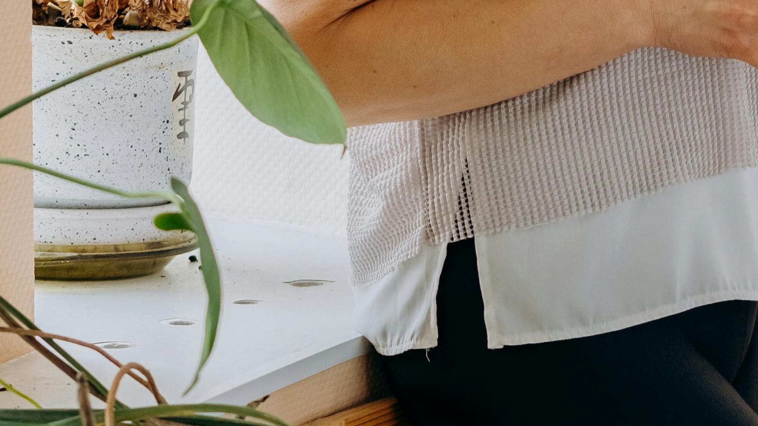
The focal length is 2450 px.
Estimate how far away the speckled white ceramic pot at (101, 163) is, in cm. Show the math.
Endpoints: (118, 32), (117, 278)
Actual size ≈ 18.0 cm
Size in pixels = √((118 − 117)² + (278 − 32)²) = 246 px
Depth = focal length × actual size ÷ size in pixels = 2450 × 18.0 ÷ 246 = 179.3 cm
